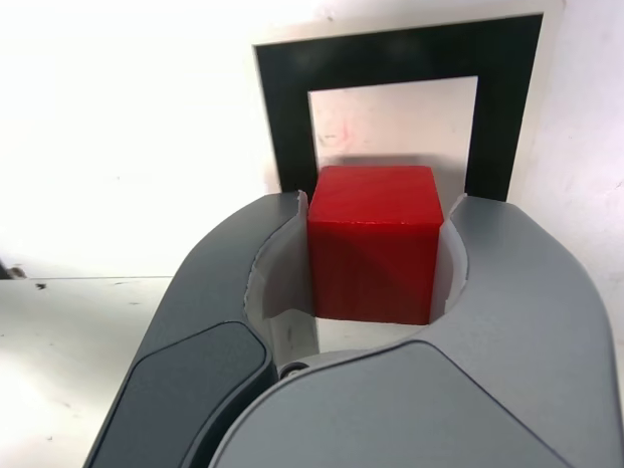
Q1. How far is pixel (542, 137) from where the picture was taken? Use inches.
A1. about 5.9 inches

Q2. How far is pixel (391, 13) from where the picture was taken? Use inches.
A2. about 5.1 inches

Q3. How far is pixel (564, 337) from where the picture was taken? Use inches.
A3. about 2.5 inches

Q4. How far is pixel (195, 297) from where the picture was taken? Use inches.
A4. about 3.2 inches

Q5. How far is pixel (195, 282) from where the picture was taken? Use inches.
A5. about 3.4 inches

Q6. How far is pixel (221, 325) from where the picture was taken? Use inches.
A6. about 3.0 inches

